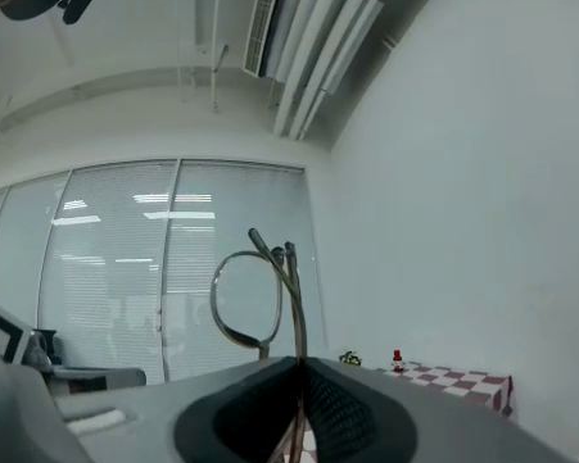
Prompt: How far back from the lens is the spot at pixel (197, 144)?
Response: Close to 155.3cm.

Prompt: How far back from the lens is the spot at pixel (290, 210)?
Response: Close to 153.4cm.

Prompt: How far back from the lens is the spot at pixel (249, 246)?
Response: Close to 134.2cm.

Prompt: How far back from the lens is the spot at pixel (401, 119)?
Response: Close to 98.4cm.

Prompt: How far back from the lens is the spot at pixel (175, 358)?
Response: Close to 94.0cm.

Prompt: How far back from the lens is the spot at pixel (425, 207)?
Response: Close to 82.1cm.

